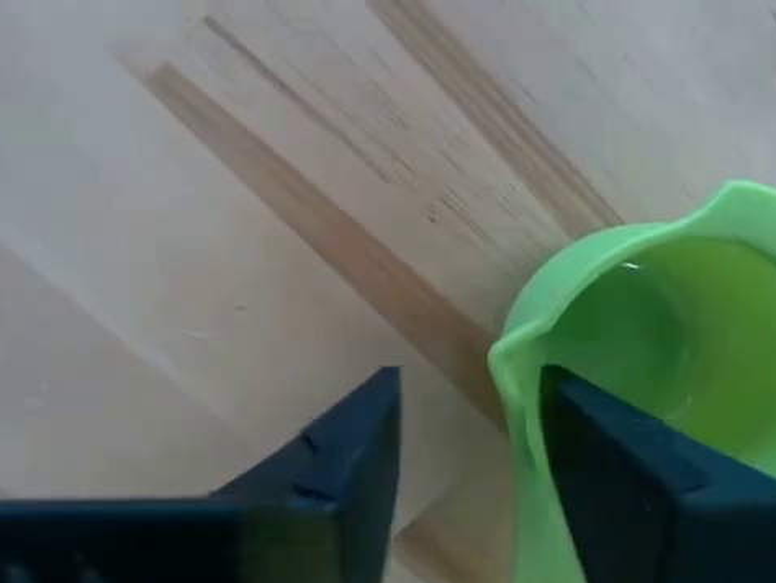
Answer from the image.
### Is the arm lined up on the green measuring cup, give or take 0.9 in? Yes or no?
no

### What's the along-axis gap between the gripper tips and the green measuring cup?
0.8 in

